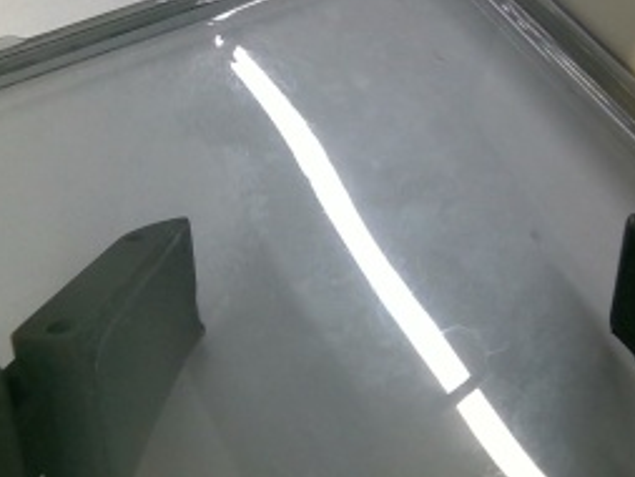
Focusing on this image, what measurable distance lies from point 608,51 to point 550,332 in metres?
0.08

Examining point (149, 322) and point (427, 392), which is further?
point (427, 392)

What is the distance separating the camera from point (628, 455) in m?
0.09

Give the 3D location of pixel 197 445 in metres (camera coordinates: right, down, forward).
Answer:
(-0.021, 0.036, 0.099)

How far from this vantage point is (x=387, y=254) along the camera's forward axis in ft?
0.37

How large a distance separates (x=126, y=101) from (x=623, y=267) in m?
0.11

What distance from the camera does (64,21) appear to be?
0.490 feet

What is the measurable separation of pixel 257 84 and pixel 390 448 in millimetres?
89

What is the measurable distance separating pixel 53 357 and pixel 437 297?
7.1 cm

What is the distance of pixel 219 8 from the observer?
0.15 m

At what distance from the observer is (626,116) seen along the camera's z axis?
124 mm

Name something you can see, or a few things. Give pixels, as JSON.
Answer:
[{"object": "shiny clear tray", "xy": [355, 166]}]

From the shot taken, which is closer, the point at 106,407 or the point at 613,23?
the point at 106,407

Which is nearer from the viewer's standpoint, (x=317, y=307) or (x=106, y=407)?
(x=106, y=407)

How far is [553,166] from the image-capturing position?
12.1 centimetres

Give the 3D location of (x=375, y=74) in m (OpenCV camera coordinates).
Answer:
(0.015, -0.042, 0.136)

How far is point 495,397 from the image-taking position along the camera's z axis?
3.91 inches

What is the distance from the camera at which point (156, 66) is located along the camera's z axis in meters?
0.14
